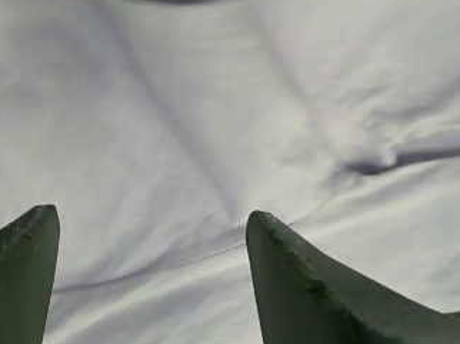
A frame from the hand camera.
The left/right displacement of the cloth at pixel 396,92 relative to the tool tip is 12.3 centimeters to the right.
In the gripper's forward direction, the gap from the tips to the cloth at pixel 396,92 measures 12.5 centimeters.
